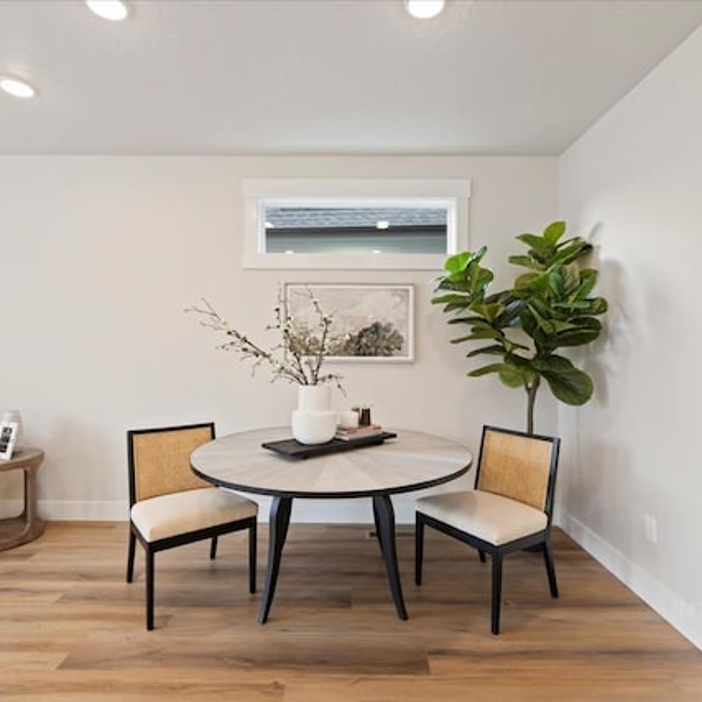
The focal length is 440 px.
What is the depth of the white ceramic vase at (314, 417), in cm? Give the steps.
Edge pixels: (314, 384), (314, 444)
Real size: about 29.6 cm
Apparent size = 444 - 384 = 60 px
Depth = focal length * real size / apparent size = 440 * 29.6 / 60 = 217.1 cm
